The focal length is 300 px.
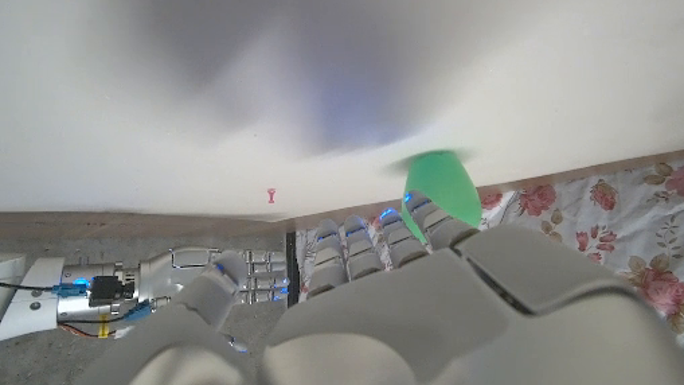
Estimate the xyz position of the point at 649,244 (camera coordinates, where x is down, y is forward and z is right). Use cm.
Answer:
(7.2, 42.8, 46.6)

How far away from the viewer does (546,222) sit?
1.748 ft

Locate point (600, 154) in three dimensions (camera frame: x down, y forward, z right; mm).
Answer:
(-38, 311, 280)

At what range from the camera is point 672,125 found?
0.778 feet

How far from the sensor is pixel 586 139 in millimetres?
258

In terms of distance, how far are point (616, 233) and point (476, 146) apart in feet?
1.281

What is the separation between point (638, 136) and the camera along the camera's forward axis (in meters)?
0.257

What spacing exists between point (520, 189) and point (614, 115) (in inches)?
14.88

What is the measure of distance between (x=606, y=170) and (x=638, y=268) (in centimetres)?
14.4

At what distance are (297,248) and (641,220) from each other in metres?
0.894

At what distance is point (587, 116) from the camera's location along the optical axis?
212 millimetres

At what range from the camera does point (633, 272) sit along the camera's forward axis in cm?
43.4

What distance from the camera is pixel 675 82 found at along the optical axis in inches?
6.73

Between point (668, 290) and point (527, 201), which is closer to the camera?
point (668, 290)

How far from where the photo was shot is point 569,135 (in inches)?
9.83

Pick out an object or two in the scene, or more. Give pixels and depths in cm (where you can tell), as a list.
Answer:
- cup (442, 185): 24.0 cm
- pin (272, 193)
